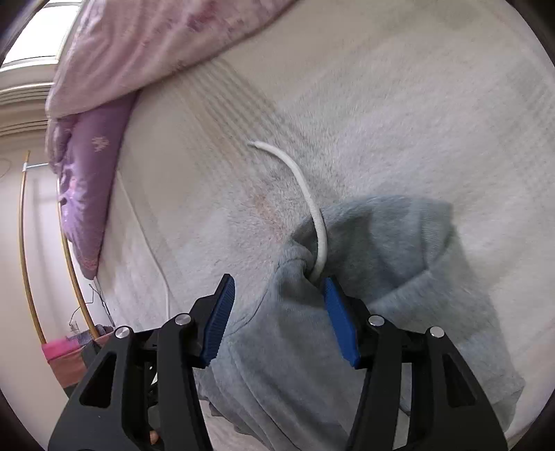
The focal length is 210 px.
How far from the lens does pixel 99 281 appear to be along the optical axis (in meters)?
0.588

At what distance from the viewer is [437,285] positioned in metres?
0.110

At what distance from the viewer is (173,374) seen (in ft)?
0.155

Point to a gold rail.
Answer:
[24,260]

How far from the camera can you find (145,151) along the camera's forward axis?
0.301 m

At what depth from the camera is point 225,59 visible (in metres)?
0.193

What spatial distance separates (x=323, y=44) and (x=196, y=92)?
16.9 cm

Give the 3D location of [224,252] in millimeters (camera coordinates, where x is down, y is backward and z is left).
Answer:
(29, -230, 58)

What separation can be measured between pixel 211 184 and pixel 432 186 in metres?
0.211

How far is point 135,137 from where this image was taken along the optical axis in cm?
32.1

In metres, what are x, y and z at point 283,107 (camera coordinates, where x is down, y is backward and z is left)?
(-0.105, -0.169, -0.006)

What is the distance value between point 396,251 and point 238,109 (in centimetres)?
19.4

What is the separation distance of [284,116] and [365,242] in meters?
0.124

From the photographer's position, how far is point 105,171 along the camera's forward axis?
1.198 feet

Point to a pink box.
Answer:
(58, 350)

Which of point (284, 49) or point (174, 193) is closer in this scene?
point (284, 49)

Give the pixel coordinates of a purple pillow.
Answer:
[86,180]

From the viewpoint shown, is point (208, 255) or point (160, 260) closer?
point (208, 255)

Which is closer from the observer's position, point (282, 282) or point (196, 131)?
point (282, 282)

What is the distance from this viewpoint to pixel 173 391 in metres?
0.041
